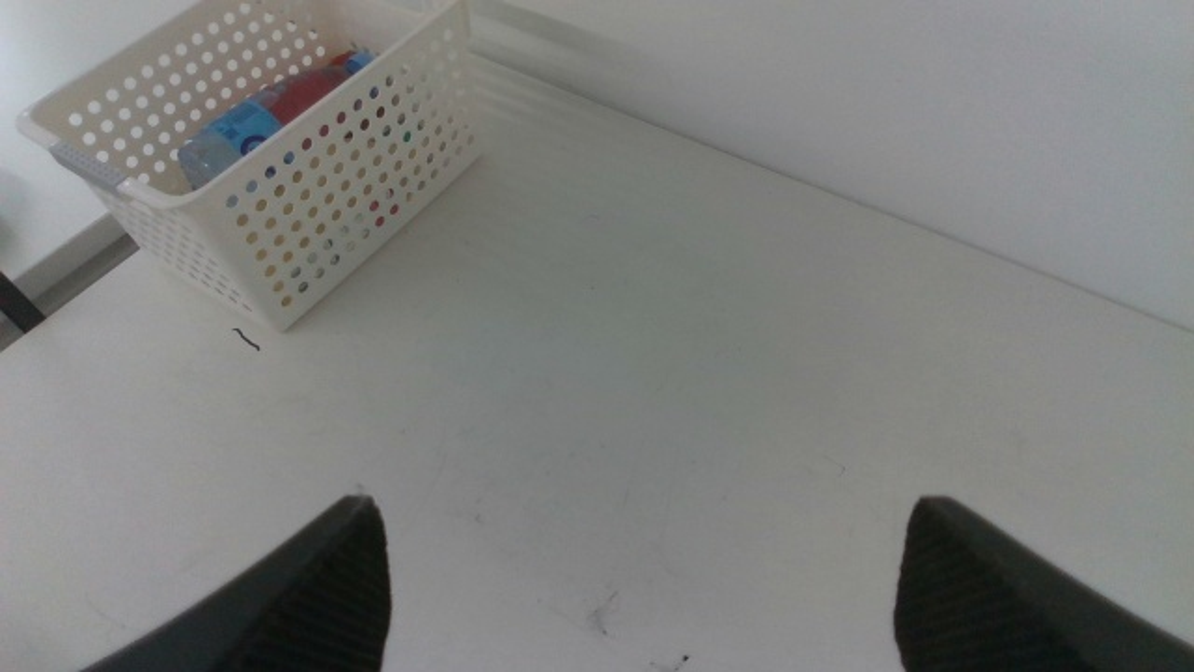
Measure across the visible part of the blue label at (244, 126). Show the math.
Actual span ≈ 3.7 cm
Edge pixels: (227, 139), (266, 110)
Span in pixels = sqrt((266 - 227)^2 + (139 - 110)^2) = 49 px
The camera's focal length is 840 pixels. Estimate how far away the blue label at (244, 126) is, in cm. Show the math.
Distance = focal length * actual span / span in pixels = 840 * 3.7 / 49 = 63.4 cm
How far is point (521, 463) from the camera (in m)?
0.522
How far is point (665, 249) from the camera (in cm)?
63.1
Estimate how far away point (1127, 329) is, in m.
0.553
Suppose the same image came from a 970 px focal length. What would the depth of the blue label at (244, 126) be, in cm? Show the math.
Distance = focal length * actual span / span in pixels = 970 * 3.7 / 49 = 73.2 cm
